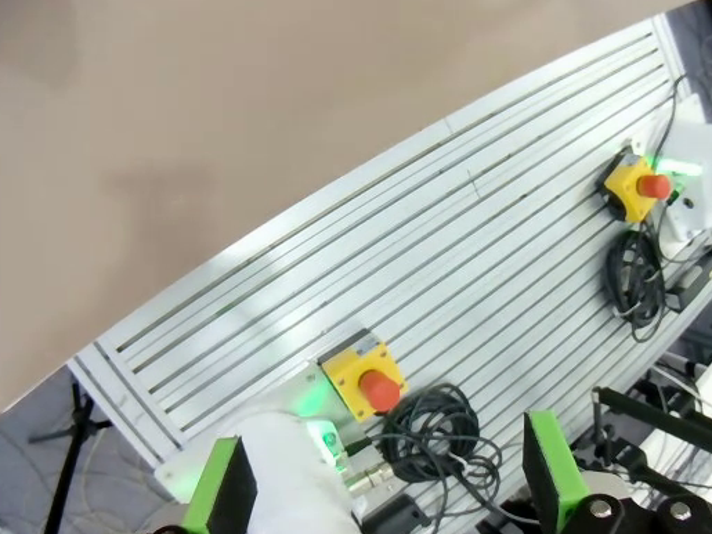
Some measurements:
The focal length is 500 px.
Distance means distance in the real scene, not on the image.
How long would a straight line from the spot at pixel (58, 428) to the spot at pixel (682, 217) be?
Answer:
157.3 centimeters
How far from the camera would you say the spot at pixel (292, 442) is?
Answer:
52.3 centimeters
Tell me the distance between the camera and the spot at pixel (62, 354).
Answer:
36.3 centimeters
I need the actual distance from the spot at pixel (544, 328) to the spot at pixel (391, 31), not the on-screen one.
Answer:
49.6 centimeters
